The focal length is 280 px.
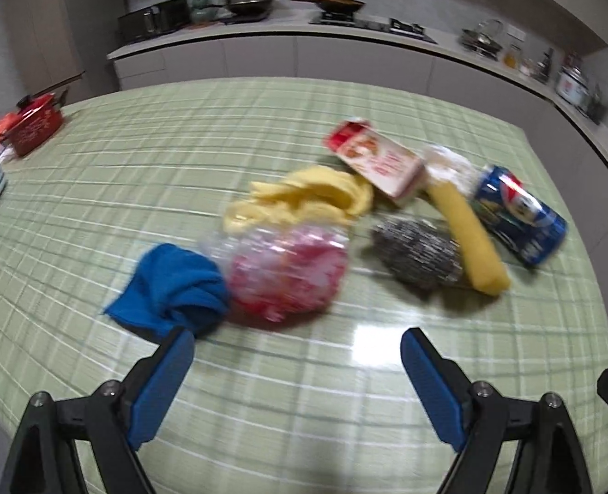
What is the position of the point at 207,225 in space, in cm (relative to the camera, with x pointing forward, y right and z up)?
(26.0, -9.3, 2.1)

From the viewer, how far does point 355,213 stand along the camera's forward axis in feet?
0.837

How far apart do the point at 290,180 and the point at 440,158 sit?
0.582 ft

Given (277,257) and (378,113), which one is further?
(378,113)

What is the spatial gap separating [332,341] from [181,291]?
0.364 ft

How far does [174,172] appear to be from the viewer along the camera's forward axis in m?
0.310

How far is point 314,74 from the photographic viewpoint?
1.439 m

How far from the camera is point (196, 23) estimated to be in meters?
1.448

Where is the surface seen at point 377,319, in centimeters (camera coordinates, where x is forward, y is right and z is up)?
(20.7, 5.7, -5.5)

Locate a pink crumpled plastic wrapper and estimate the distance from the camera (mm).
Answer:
(288, 271), 174 mm

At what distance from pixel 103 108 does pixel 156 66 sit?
1433mm

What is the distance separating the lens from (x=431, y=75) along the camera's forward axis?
1288 millimetres

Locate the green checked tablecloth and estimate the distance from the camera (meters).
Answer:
(302, 400), 0.170 meters

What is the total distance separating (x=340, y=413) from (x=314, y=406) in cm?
1.8

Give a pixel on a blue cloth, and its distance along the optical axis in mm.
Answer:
(173,289), 164 mm

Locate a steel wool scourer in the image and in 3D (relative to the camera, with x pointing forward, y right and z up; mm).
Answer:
(418,253), at (200, 85, -4)

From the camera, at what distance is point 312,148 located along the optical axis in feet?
1.103

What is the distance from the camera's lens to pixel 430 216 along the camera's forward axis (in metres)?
0.274

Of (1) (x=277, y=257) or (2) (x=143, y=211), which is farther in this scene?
(2) (x=143, y=211)

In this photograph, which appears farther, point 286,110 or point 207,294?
point 286,110

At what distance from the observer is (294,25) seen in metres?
1.232
